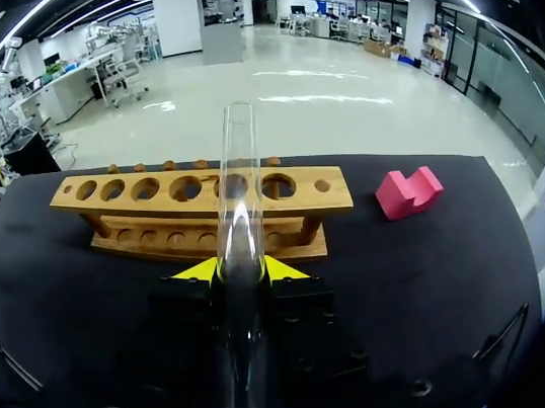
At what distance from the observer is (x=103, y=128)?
1.713 m

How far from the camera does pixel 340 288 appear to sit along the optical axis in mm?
174

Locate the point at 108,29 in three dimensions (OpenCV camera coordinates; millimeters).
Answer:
(-2939, -3169, 2027)

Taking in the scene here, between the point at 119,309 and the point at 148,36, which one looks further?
the point at 148,36

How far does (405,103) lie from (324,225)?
3.132 meters

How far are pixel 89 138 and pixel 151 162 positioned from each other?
1142 millimetres

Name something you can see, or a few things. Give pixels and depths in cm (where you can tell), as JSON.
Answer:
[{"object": "clear test tube", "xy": [241, 189]}, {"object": "pink block", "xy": [407, 191], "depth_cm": 19.7}]

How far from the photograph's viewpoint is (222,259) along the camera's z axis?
9.6 cm

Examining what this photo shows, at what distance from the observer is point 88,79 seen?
2036 millimetres

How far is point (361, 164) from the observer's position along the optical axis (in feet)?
0.907

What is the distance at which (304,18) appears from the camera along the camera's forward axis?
4202 mm

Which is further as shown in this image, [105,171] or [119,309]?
[105,171]

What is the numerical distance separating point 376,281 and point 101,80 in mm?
3539

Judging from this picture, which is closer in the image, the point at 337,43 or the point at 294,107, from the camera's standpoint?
the point at 294,107

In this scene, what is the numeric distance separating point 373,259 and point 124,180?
0.753ft

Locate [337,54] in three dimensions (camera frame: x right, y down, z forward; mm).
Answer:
(1501, -3094, 3573)

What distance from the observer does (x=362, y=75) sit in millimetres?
2845

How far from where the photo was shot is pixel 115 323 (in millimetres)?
133
